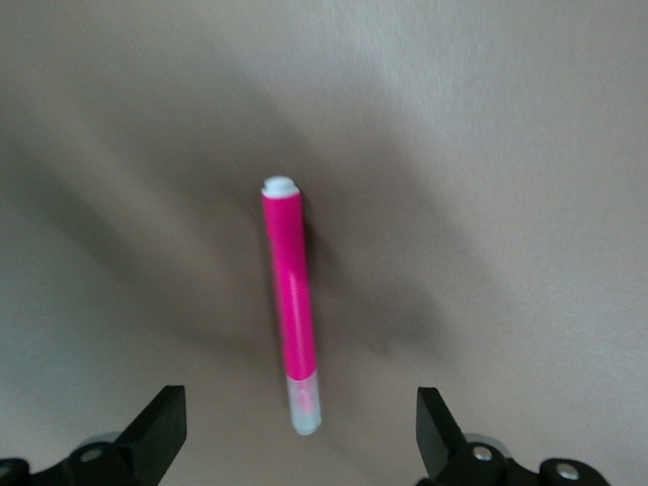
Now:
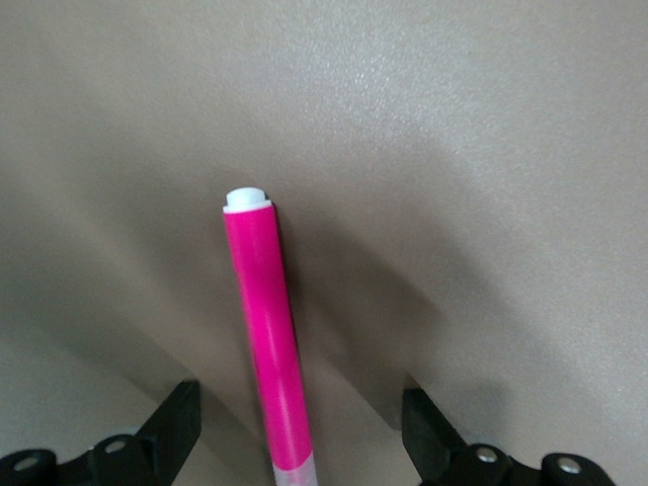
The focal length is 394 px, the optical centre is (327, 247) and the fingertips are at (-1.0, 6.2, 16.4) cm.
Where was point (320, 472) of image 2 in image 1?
[321, 387]
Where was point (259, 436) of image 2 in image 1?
[276, 351]
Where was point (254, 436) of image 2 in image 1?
[271, 351]
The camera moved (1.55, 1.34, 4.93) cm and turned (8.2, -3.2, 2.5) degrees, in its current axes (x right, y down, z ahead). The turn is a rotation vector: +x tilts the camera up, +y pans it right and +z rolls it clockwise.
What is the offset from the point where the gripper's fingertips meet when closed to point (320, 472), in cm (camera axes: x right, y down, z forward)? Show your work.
In image 1: (321, 387)
Lens distortion: small
Corrected for the turn = (321, 387) rotated by (-8.2, 3.2, -2.5) degrees = (351, 454)
Shift in x = 351 - 320 = 31 px
Pixels from centre = 351 - 327 = 24 px
Depth = (focal length × move right - pixels from centre × move ahead) / shift = (394 × 1.55 - 24 × 4.93) / 31 = (610.7 - 118.32) / 31 = 492.38 / 31 = 15.9 cm
Right of the camera = (x - centre x) × depth / focal length = (320 - 327) × 15.9 / 394 = -0.3 cm
Down from the camera = (y - centre y) × depth / focal length = (472 - 247) × 15.9 / 394 = 9.1 cm
Offset = (right, down, depth) - fingertips = (-0.3, 9.1, 15.9) - (-1.0, 6.2, 16.4) = (0.7, 2.9, -0.5) cm
If I closed now, would that point be between the fingertips? no
